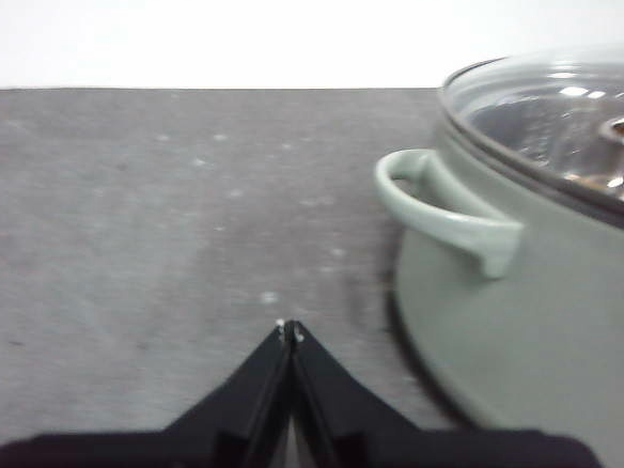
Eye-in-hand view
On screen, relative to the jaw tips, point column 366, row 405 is lower.
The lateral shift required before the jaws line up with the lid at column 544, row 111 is 161 mm right.
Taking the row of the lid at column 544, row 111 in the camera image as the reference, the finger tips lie below it.
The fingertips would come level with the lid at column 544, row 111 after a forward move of 202 mm.
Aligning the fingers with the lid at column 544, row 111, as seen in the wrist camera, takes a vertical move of 40 mm up.
